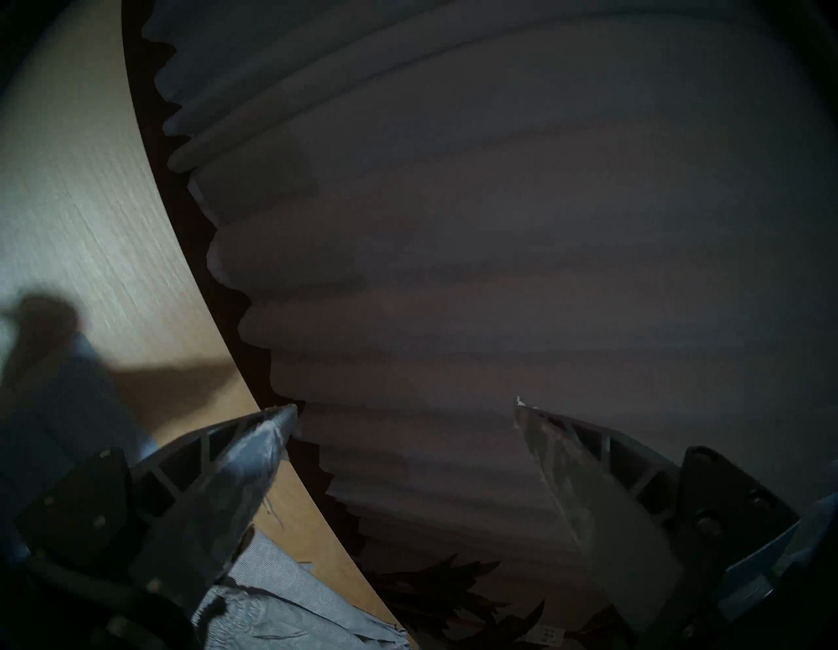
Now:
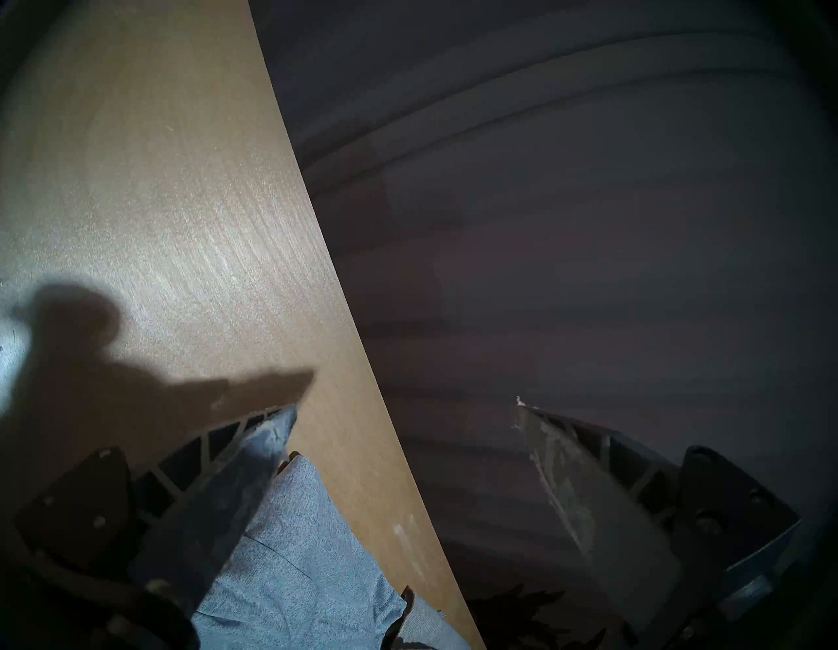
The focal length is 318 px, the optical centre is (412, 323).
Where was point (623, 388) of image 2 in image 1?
[536, 343]
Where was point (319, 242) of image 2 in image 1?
[133, 128]
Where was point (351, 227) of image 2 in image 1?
[265, 178]
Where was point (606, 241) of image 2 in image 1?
[513, 187]
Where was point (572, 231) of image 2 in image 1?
[480, 177]
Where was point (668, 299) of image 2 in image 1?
[578, 248]
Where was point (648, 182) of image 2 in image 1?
[555, 124]
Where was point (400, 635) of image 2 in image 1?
[230, 572]
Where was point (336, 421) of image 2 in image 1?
[134, 311]
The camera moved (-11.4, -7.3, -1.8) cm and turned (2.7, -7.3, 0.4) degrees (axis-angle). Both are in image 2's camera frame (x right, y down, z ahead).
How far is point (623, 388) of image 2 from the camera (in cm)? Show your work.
Same point in image 1: (536, 343)
Lens distortion: too large to triangulate
Depth ≈ 68.3 cm
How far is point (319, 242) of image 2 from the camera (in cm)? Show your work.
Same point in image 1: (133, 128)
Lens distortion: too large to triangulate
Depth ≈ 23.8 cm
